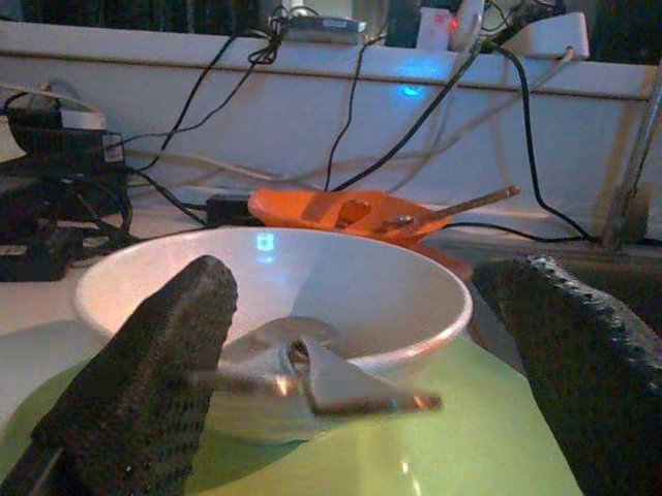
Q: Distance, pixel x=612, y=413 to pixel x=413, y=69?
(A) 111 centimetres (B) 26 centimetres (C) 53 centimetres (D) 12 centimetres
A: (C) 53 centimetres
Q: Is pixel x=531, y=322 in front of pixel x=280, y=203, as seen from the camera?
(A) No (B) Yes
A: (B) Yes
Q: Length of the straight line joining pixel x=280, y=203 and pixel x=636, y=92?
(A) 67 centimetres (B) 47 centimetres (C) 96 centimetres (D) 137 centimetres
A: (B) 47 centimetres
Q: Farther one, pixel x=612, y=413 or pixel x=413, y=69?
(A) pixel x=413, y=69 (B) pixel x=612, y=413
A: (A) pixel x=413, y=69
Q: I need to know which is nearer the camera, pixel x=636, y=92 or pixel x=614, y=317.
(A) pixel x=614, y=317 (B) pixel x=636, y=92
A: (A) pixel x=614, y=317
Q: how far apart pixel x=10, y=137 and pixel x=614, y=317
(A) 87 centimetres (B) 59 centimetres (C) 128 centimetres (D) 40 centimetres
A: (B) 59 centimetres
